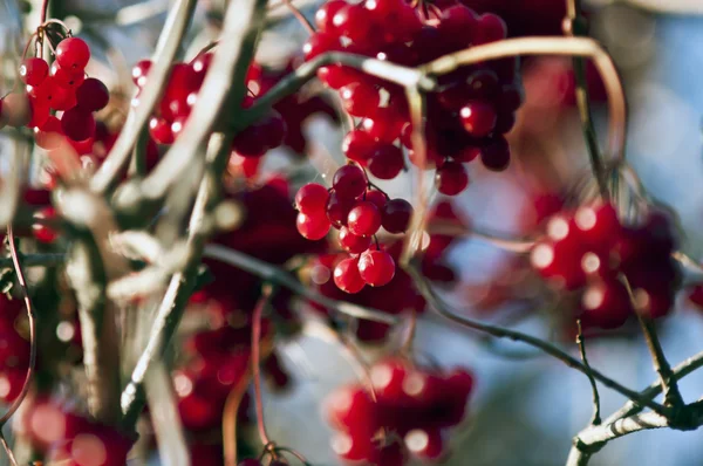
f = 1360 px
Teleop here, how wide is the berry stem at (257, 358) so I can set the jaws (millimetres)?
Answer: 2 mm
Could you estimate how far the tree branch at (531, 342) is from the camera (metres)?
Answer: 0.325 m
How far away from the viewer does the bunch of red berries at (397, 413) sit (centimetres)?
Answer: 42.2 cm
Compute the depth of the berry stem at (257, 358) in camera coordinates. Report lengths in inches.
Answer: 15.7 in
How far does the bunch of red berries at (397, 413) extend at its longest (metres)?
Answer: 0.046 m
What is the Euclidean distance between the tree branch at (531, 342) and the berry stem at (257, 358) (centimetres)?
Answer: 10.2 cm
